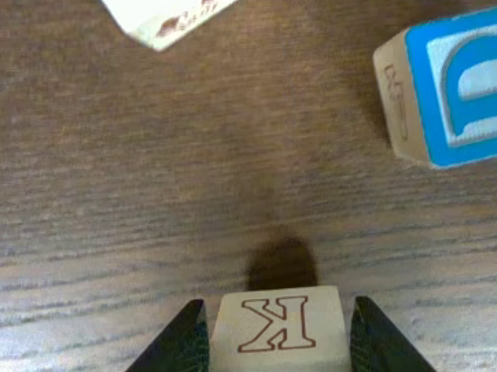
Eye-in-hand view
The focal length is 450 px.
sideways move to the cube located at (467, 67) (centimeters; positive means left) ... -3.9
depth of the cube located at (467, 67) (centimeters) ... 9.1
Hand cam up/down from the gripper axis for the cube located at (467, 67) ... up
